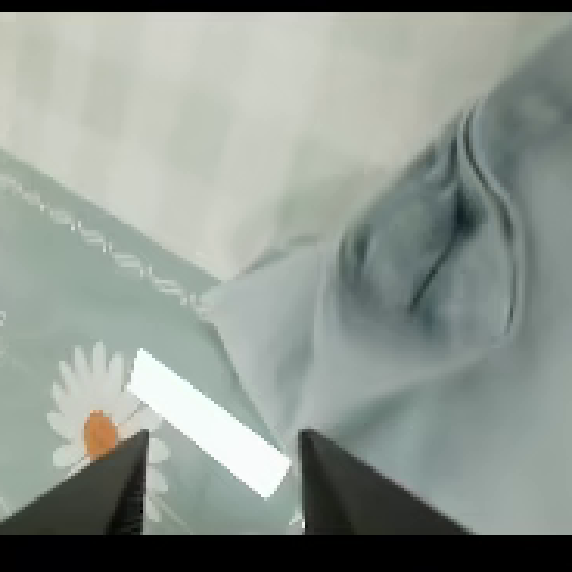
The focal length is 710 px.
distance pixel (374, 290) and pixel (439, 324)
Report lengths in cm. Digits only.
3.1
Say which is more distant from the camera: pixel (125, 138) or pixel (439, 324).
pixel (125, 138)
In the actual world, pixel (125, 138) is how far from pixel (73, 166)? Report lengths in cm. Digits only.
5.6
